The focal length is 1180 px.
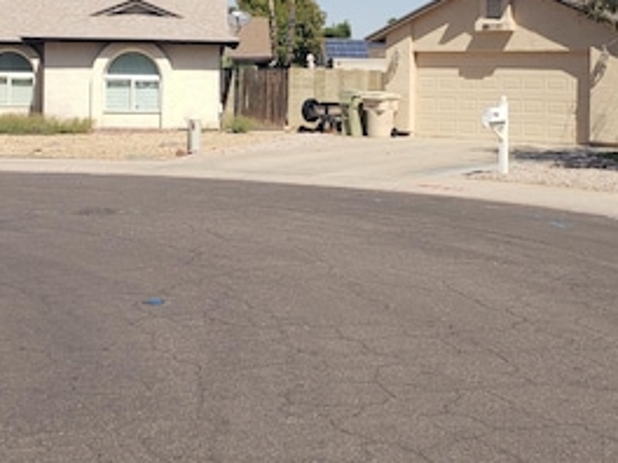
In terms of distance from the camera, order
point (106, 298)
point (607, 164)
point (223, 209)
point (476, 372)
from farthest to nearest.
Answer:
1. point (607, 164)
2. point (223, 209)
3. point (106, 298)
4. point (476, 372)

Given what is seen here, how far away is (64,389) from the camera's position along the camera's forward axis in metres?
7.22

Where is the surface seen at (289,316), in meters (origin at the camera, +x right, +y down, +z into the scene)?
(-0.15, 0.65, 9.23)

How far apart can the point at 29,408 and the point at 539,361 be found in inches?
130

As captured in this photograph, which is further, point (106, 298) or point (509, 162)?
point (509, 162)

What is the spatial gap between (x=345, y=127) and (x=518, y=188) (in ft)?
41.2

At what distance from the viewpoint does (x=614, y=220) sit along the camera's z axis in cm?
1600

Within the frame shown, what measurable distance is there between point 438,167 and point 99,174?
6.62m

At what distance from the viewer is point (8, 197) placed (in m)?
18.0

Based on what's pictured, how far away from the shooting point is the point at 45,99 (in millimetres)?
34015

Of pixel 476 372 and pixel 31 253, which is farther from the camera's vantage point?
pixel 31 253

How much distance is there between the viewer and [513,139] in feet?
98.8

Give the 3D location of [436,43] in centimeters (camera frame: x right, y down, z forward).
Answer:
(344, -508, 3133)

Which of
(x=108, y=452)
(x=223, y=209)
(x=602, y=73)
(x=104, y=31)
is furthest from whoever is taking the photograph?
(x=104, y=31)

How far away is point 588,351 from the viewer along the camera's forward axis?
8.20 m

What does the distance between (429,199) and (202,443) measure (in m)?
12.3

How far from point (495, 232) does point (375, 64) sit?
42243 millimetres

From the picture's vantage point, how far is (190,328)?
8.84 m

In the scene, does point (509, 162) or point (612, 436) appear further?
point (509, 162)

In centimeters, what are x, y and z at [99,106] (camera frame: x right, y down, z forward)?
(-598, -360, 3378)

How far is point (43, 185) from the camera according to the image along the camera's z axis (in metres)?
20.0

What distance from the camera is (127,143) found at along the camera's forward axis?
29.4 meters

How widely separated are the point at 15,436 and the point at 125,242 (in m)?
7.00
